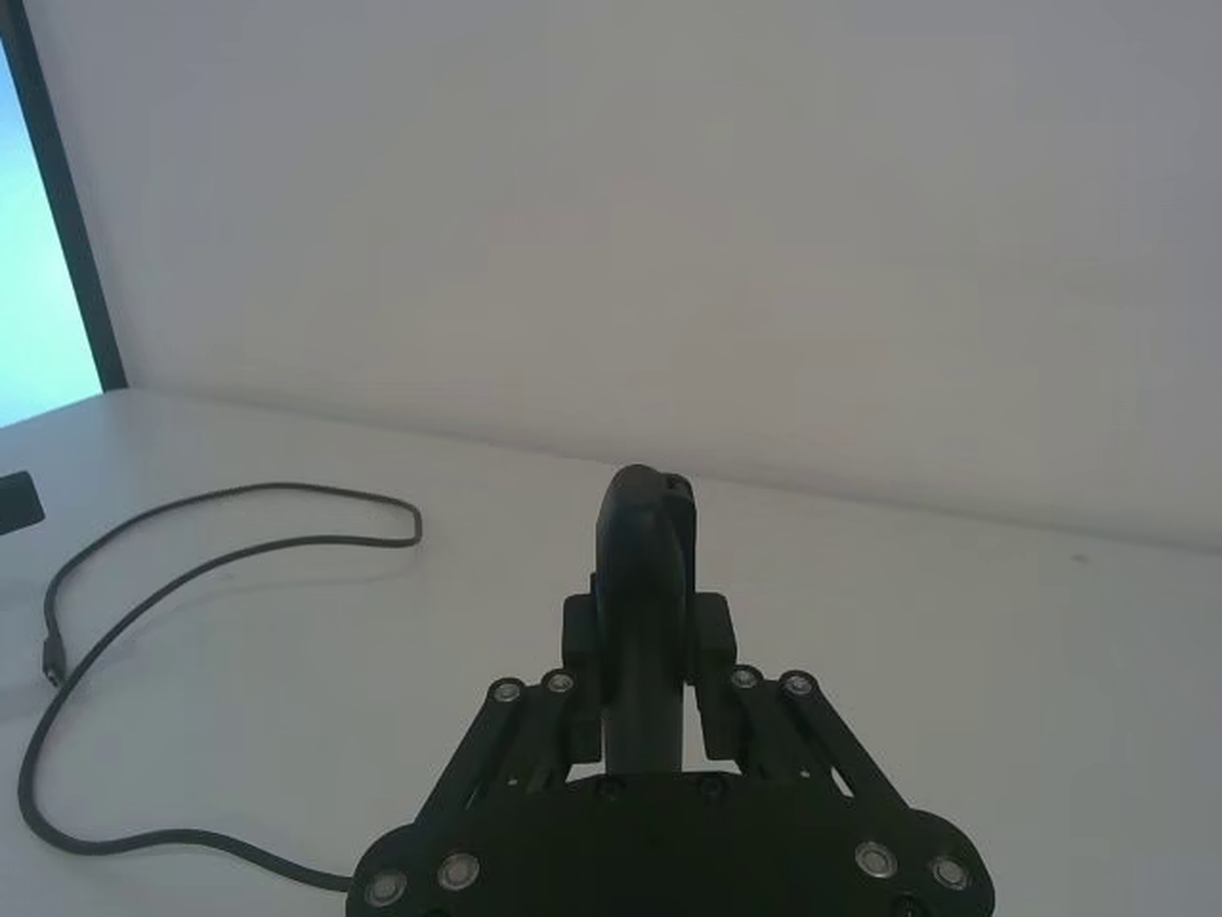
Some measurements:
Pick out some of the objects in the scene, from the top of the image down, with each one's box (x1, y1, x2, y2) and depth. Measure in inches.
- computer monitor: [0, 0, 126, 426], 31.9 in
- black plastic part: [594, 464, 695, 774], 5.4 in

